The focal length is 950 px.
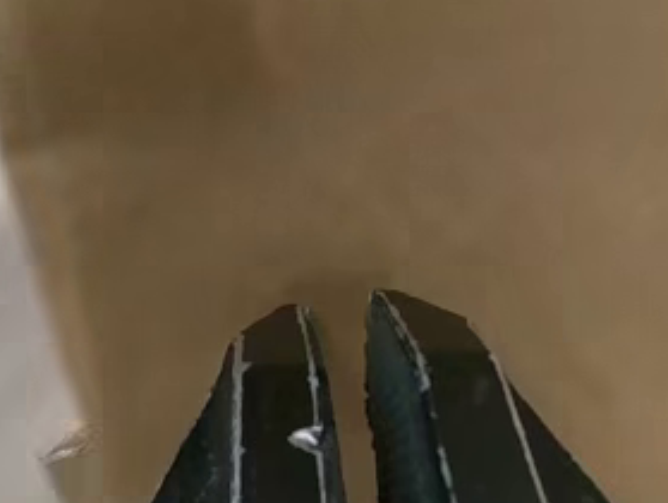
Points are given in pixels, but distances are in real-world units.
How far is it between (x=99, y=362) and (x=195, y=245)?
0.059 ft

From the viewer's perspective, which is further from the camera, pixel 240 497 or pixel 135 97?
pixel 135 97

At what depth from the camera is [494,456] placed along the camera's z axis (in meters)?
0.069

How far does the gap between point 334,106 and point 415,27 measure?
0.036ft

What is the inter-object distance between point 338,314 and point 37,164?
0.034 meters

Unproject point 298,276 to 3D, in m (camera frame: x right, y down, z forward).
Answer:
(-0.004, 0.003, 0.097)

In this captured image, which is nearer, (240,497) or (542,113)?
(240,497)

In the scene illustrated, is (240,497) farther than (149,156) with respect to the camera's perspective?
No

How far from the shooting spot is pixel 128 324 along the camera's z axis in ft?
0.323

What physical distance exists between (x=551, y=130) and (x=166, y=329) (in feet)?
0.147

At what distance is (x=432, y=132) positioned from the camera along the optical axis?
3.80 inches

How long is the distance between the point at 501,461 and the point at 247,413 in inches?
0.75

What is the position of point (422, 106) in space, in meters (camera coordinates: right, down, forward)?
(0.009, -0.015, 0.096)

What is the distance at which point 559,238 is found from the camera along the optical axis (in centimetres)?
10.1

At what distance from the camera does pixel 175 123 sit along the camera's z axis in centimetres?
9.1

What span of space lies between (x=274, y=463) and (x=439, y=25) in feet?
0.155

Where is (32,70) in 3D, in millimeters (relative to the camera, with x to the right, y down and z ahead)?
(-28, -17, 86)

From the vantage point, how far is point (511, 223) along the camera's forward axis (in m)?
0.100

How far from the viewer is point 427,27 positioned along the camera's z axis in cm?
9.3

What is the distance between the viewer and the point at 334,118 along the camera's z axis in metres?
0.094

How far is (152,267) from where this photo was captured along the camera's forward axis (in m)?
0.096
